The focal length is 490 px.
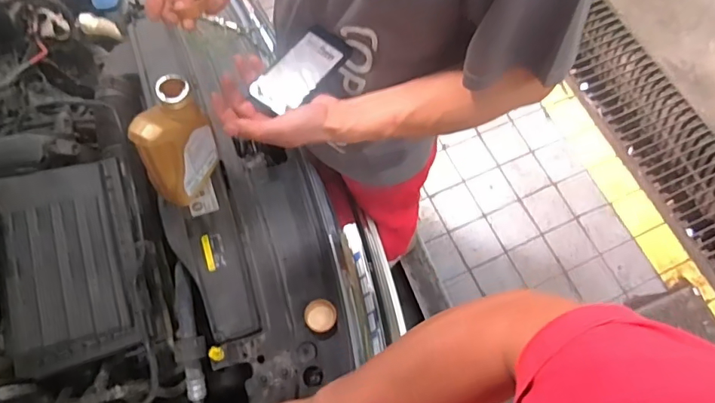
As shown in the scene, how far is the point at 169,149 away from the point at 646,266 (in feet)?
5.647

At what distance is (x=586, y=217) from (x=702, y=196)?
708 mm

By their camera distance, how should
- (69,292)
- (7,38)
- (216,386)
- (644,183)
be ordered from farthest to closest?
(644,183)
(7,38)
(216,386)
(69,292)

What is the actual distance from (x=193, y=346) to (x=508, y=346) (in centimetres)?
55.0

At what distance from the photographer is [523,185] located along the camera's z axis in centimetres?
186.7

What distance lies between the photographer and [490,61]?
0.522 metres

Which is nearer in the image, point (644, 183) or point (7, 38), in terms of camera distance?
point (7, 38)

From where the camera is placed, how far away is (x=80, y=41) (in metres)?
1.181

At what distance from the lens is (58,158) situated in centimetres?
84.5

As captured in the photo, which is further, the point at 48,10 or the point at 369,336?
the point at 48,10

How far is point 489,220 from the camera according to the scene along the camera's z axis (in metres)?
1.803

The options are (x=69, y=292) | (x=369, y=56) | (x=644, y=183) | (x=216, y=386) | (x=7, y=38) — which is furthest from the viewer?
(x=644, y=183)

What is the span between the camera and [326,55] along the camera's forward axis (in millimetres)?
644

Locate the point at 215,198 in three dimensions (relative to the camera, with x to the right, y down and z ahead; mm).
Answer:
(-243, -5, 841)

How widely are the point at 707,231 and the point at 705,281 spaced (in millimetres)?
555

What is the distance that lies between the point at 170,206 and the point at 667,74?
2.260m

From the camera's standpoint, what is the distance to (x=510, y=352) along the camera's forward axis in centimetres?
38.0

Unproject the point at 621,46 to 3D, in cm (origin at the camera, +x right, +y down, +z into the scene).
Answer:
(125.2, -73.6, 233.5)

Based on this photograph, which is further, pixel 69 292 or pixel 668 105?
pixel 668 105

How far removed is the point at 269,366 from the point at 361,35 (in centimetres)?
51.0

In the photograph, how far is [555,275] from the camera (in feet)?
5.735

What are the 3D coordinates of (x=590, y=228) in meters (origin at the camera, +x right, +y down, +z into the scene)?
(0.857, 0.098, 1.806)

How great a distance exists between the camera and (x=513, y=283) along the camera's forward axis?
1705 millimetres
